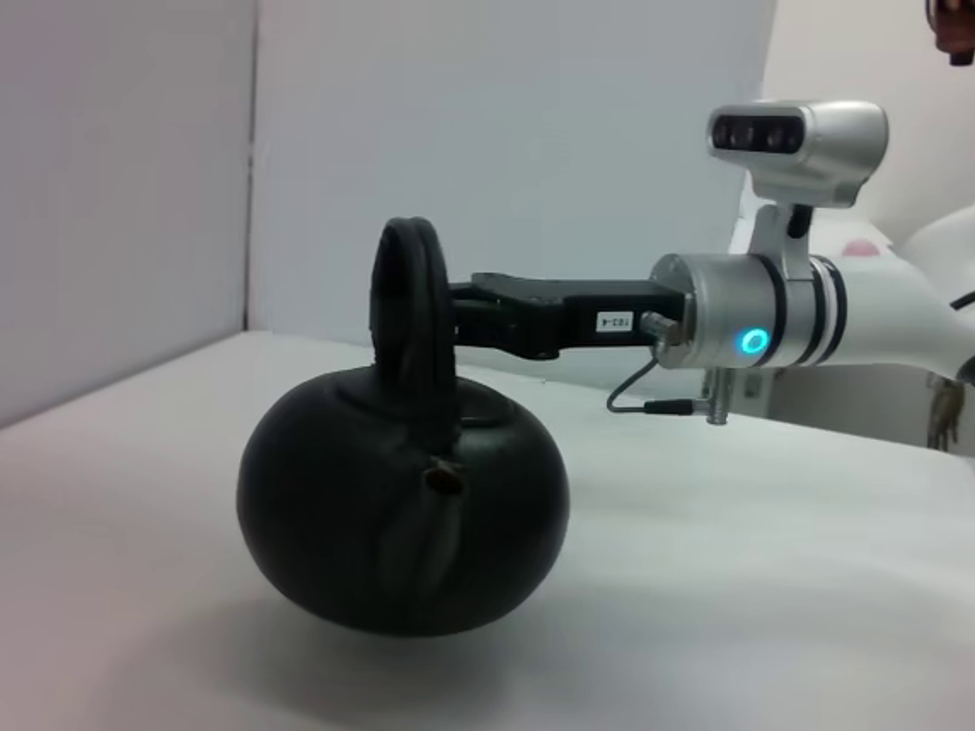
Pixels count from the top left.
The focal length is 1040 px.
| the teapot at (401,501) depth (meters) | 0.351 |
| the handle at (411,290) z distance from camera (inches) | 14.2 |
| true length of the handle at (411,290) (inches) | 2.9 |
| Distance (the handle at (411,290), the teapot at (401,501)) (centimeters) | 7.4 |
